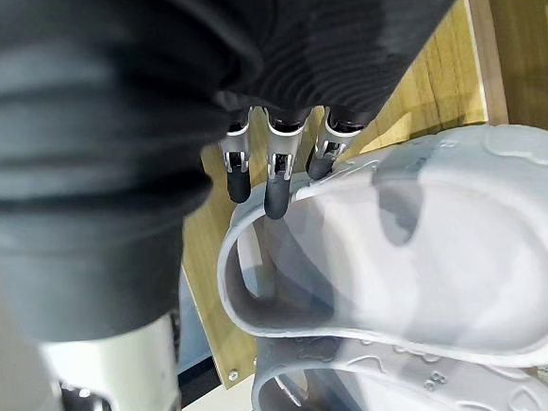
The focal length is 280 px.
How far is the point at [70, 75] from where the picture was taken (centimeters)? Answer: 3.7 cm
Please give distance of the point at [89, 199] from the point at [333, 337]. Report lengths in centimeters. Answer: 16.5 cm
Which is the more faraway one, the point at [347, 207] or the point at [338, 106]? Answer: the point at [347, 207]
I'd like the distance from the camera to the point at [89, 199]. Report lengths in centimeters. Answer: 4.2 cm
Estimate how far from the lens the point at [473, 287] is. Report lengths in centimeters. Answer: 12.5 cm
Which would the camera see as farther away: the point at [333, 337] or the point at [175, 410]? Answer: the point at [333, 337]
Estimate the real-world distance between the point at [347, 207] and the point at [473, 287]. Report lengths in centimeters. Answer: 6.6 cm
